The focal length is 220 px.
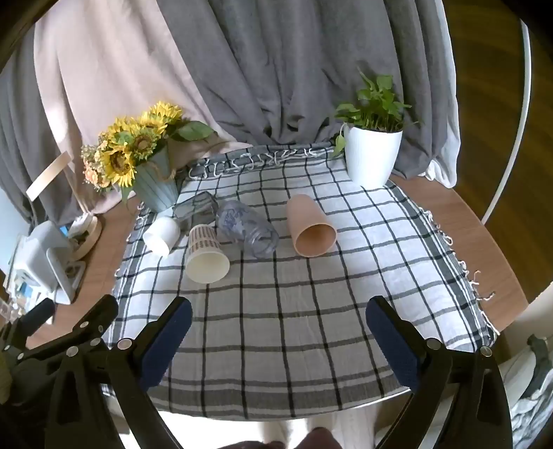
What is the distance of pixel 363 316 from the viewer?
0.279m

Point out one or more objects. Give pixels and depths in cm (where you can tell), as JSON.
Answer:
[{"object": "clear patterned glass", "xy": [245, 227]}, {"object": "checked cloth", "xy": [292, 311], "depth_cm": 30.4}, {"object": "sunflower pot", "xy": [157, 185], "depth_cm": 47.9}, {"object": "white plant pot", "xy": [372, 156], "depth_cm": 42.7}, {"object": "dark clear tumbler", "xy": [197, 208]}, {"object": "white cup", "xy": [161, 235], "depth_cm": 38.4}]

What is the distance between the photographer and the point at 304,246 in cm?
37.2

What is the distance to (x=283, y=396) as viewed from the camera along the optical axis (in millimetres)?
214

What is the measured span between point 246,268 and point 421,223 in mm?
368

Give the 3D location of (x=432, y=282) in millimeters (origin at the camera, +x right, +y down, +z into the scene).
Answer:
(268, 96, 292)

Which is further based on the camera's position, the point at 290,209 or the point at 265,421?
the point at 290,209

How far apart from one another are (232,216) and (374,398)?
363 mm

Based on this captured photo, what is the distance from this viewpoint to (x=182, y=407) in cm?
20.2

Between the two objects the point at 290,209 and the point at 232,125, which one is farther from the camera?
the point at 232,125

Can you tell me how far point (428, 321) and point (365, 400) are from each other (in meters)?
0.153

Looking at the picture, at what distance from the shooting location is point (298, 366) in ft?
0.794

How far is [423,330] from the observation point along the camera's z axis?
0.789 ft

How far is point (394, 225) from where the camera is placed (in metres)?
0.397

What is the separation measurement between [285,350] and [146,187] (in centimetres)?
47.1

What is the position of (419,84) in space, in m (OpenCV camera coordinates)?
(0.320, -0.324, 0.332)

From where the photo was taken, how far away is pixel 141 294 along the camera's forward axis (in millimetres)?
350

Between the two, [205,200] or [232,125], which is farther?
[232,125]
